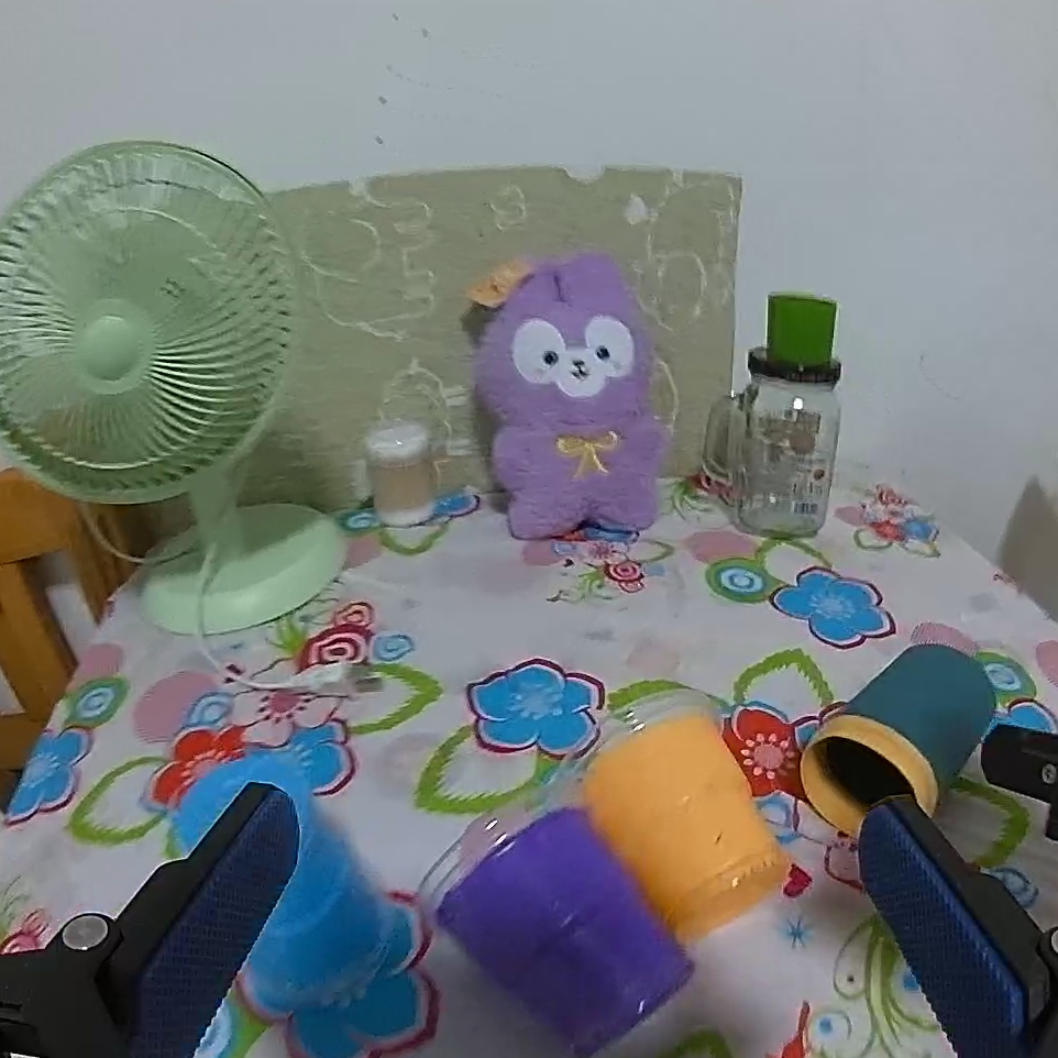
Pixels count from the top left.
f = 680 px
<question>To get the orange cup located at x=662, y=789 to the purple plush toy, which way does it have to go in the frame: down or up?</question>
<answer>up</answer>
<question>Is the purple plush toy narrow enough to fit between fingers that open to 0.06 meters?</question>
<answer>nope</answer>
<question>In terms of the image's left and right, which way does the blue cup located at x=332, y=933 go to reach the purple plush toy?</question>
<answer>right</answer>
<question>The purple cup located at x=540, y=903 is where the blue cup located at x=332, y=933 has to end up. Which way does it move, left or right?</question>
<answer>right</answer>
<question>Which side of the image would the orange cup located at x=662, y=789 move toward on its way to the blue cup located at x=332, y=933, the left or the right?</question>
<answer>left</answer>
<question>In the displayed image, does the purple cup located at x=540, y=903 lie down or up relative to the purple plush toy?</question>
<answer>down</answer>
